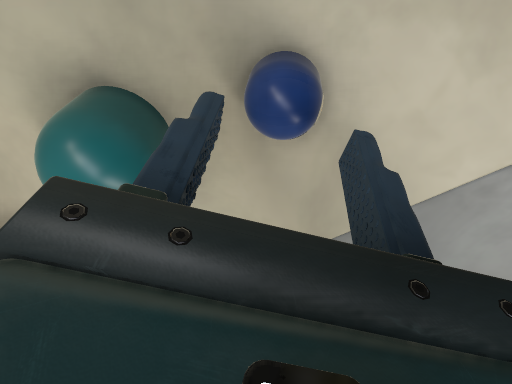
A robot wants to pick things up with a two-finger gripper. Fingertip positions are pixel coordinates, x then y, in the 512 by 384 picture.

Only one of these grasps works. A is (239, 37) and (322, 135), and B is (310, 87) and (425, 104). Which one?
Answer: A

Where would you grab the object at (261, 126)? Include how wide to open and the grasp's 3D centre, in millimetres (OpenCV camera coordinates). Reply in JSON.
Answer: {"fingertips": [[227, 88], [341, 94]], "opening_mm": 65, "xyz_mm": [16, -57, 176]}

